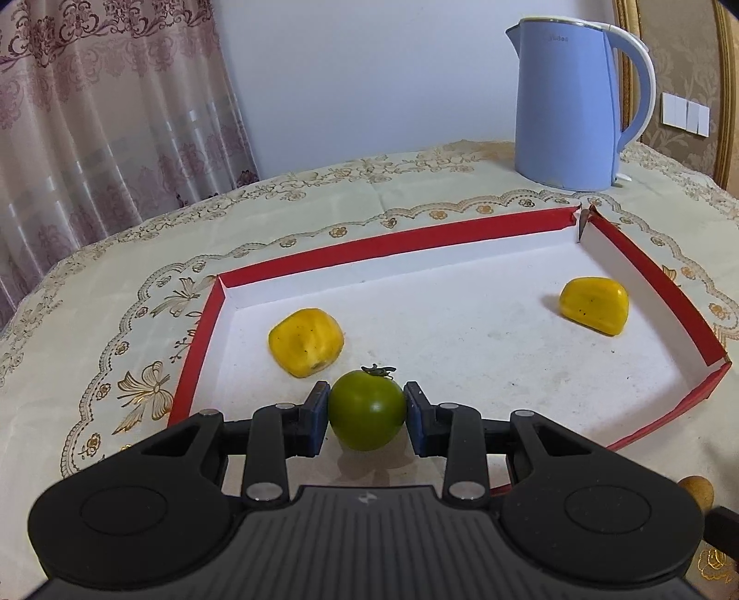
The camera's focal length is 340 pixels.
How far away from the viewer does the point at (x=525, y=270) sit? Give it in centimeters. Reply in plain English. Estimated at 25.1cm.
I wonder if the point at (x=214, y=216) is further away from the camera than the point at (x=604, y=56). Yes or no? Yes
Estimate how far from the lens the point at (x=102, y=112) is. Give it in centimeters. Reply in plain English. It's 60.0cm away.
